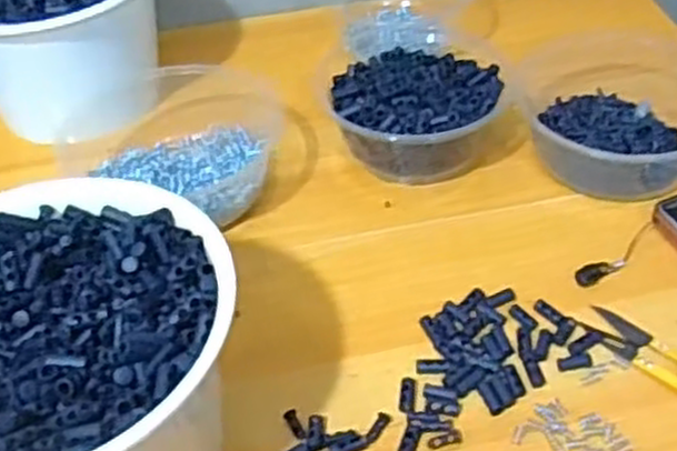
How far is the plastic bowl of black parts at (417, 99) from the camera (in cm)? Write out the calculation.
Opposite edges: (323, 99), (513, 99)
Real size ~ 13.7 cm
Size in pixels = 513 - 323 = 190 px
Focal length ~ 850 px
Depth = focal length * real size / size in pixels = 850 * 13.7 / 190 = 61.3 cm
